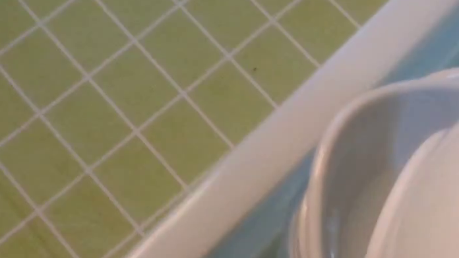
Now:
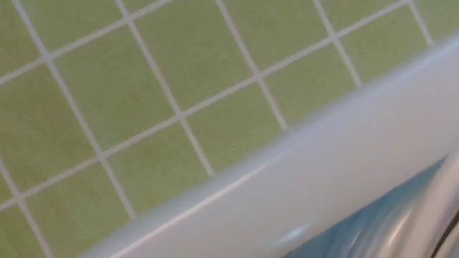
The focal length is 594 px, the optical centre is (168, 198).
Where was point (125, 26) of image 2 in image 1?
[135, 137]
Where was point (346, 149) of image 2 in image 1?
[262, 153]
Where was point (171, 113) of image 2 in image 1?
[180, 187]
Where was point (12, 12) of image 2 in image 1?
[58, 148]
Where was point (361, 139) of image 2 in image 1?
[269, 146]
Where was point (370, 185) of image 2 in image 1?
[280, 168]
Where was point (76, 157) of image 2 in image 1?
[122, 233]
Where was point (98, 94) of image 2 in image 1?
[127, 186]
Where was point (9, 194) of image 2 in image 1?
out of view
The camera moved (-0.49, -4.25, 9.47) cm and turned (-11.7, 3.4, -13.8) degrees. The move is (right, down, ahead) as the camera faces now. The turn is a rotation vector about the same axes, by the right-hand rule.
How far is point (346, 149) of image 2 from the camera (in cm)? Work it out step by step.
Same point in image 1: (262, 153)
Lens distortion: small
Without the rotation = (262, 153) rotated by (11.7, -3.4, 13.8) degrees = (252, 50)
Disparity in y = 50 − 149 = -99 px
Pixels from centre = 50 − 198 = -148 px
Depth = (focal length × move down − pixels from centre × move ahead) / disparity = (594 × (-4.25) − (-148) × 9.47) / (-99) = (-2524.5 − (-1401.56)) / (-99) = -1122.94 / (-99) = 11.3 cm
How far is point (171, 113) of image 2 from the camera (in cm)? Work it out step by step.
Same point in image 1: (180, 187)
Lens distortion: small
Without the rotation = (180, 187) rotated by (11.7, -3.4, 13.8) degrees = (162, 64)
Disparity in y = 64 − 113 = -49 px
Pixels from centre = 64 − 198 = -134 px
Depth = (focal length × move down − pixels from centre × move ahead) / disparity = (594 × (-4.25) − (-134) × 9.47) / (-49) = (-2524.5 − (-1268.98)) / (-49) = -1255.52 / (-49) = 25.6 cm
